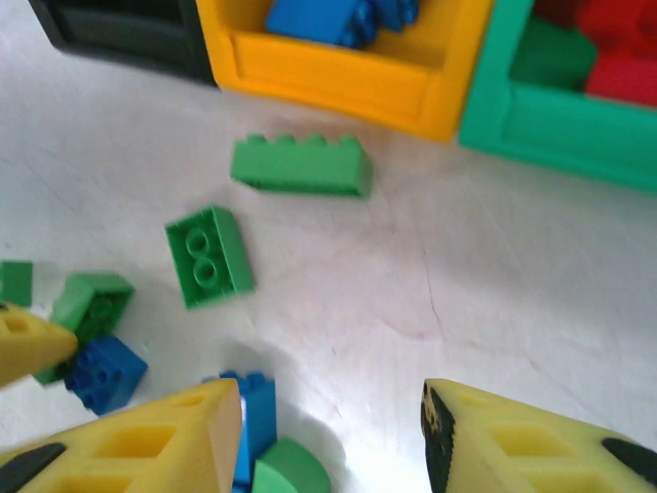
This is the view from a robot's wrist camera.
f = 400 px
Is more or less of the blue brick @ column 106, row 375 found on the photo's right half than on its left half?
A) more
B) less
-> B
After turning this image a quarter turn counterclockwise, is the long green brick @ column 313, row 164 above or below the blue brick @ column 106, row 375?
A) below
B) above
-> B
